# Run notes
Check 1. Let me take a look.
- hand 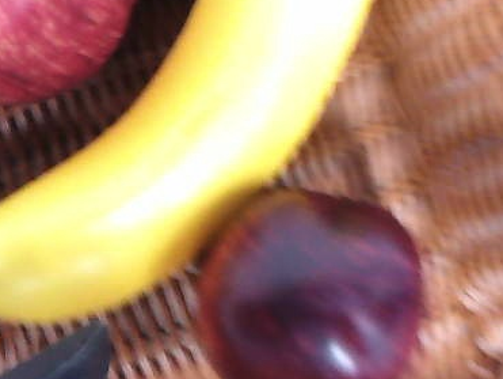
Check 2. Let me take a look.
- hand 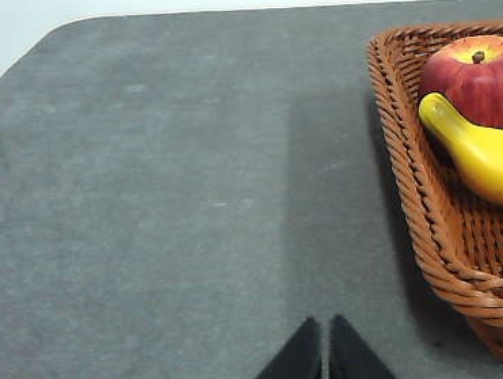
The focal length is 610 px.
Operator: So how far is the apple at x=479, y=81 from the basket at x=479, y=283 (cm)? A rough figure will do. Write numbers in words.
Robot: fifteen centimetres
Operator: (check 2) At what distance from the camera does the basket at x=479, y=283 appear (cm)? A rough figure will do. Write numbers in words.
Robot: twenty-one centimetres
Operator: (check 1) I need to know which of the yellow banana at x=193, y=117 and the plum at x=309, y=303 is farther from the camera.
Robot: the yellow banana
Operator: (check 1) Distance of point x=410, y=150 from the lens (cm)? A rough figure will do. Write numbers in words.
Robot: twenty centimetres
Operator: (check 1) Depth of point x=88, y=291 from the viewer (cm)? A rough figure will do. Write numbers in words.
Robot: sixteen centimetres
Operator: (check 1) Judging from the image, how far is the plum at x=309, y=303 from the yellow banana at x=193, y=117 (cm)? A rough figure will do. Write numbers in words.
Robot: six centimetres
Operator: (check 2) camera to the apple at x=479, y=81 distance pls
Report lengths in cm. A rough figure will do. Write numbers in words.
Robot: thirty-two centimetres
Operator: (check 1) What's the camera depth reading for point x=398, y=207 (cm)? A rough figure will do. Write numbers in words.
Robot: twenty centimetres
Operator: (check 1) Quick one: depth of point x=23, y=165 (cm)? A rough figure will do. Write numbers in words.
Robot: twenty centimetres
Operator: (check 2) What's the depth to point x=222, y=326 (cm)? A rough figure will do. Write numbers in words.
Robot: twenty-nine centimetres
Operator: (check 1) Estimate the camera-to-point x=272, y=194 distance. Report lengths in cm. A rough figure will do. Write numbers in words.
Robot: sixteen centimetres
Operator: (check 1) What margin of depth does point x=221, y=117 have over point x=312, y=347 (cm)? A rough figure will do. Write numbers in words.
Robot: two centimetres
